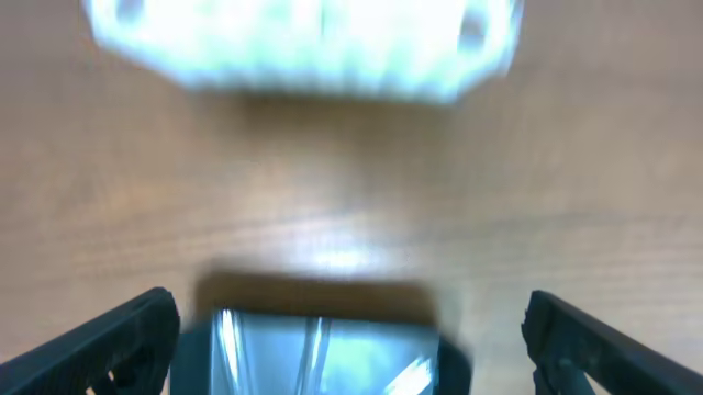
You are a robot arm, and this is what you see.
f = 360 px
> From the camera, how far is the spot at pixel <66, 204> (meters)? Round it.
That's 0.24 meters.
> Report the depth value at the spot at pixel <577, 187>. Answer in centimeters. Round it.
Roughly 25 centimeters from the viewpoint.
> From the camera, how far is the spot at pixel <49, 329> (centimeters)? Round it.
Close to 25 centimeters.
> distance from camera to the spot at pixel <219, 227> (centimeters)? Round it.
Depth: 25 centimeters.
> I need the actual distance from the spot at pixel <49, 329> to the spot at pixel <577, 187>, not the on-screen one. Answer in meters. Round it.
I get 0.38 meters.
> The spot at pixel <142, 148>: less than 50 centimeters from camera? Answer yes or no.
Yes
